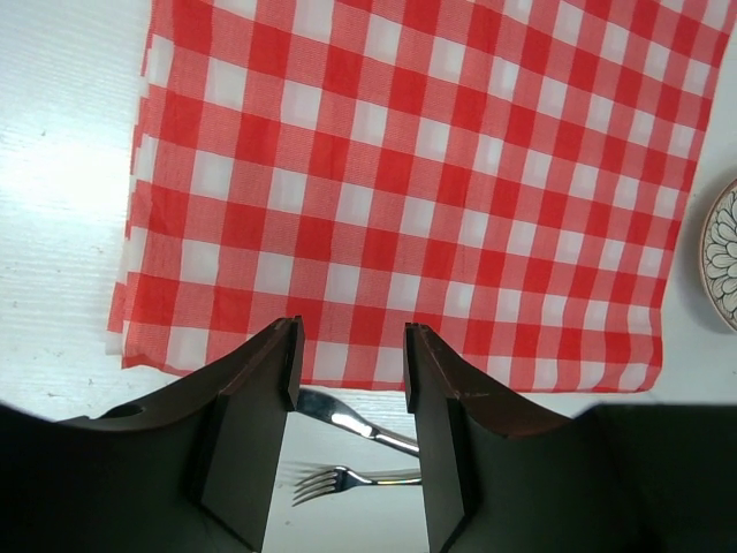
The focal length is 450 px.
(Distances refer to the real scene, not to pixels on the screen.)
* **spatial distance the spot at pixel (162, 103) to the spot at pixel (471, 143):** 0.24 metres
* **spatial distance the spot at pixel (313, 206) to the spot at pixel (134, 501):** 0.31 metres
* **spatial distance the spot at pixel (688, 355) to the spot at pixel (184, 429):** 0.62 metres
* **depth to the spot at pixel (134, 501):** 0.06 metres
* **the spot at pixel (184, 429) camera distance:** 0.07 metres
* **nearest pick (the spot at pixel (688, 355), the spot at pixel (400, 17)):** The spot at pixel (400, 17)
